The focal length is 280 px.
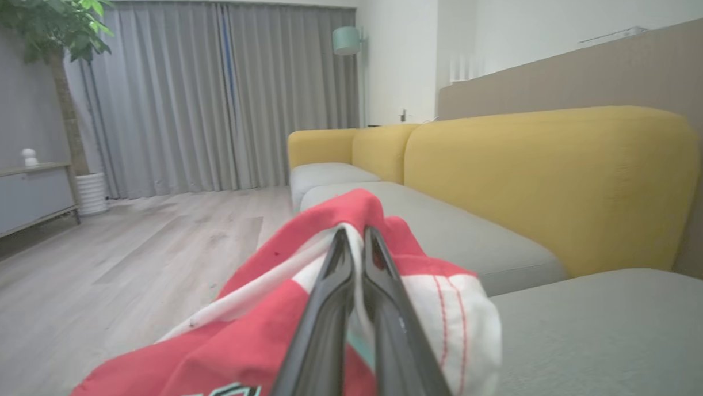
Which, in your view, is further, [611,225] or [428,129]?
[428,129]

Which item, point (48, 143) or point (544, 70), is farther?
point (48, 143)

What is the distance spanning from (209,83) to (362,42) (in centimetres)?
175.5

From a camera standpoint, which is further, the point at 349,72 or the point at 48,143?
the point at 349,72

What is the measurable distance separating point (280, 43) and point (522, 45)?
2633 mm

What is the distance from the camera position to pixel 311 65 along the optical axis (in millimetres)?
3350

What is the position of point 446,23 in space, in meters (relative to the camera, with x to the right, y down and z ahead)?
(0.572, -1.053, 1.715)

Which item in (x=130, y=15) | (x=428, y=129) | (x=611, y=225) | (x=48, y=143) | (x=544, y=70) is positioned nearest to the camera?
(x=611, y=225)

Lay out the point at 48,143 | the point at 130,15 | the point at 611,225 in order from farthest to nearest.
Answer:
the point at 130,15 > the point at 48,143 > the point at 611,225

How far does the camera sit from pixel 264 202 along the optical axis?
2640 millimetres

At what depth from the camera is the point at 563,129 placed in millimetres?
700

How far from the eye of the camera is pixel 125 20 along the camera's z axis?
112.26 inches

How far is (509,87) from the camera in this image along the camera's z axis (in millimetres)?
1237

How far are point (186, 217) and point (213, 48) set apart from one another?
196.0cm

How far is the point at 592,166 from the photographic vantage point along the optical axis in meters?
0.618

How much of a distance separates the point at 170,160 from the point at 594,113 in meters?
3.665

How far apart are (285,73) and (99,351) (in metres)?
3.131

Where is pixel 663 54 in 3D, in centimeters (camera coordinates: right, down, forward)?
(82.4, -38.2, 69.5)

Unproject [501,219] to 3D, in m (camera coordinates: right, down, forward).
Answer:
(0.480, 0.067, 0.881)

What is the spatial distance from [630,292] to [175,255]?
1.819 metres

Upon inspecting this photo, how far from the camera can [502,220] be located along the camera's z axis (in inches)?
34.47

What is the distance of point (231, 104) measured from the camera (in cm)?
324.3

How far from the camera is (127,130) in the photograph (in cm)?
303.8
